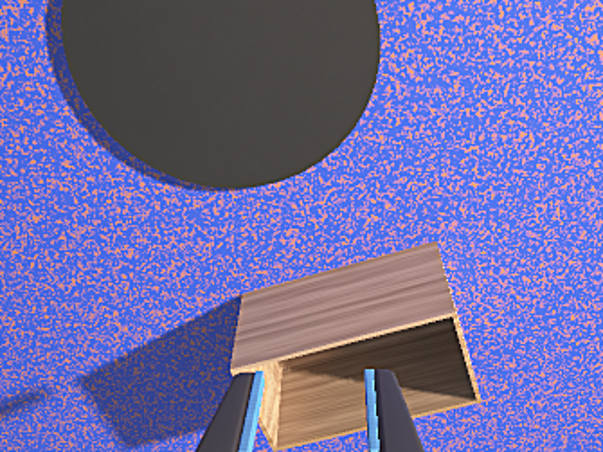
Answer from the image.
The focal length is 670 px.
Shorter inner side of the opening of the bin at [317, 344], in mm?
40 mm

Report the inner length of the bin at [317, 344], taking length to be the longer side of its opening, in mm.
76 mm

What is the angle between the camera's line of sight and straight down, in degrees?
32°

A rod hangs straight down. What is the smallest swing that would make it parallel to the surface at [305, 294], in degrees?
0°

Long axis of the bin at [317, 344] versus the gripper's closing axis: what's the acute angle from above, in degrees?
16°

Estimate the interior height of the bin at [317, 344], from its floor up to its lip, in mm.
41 mm

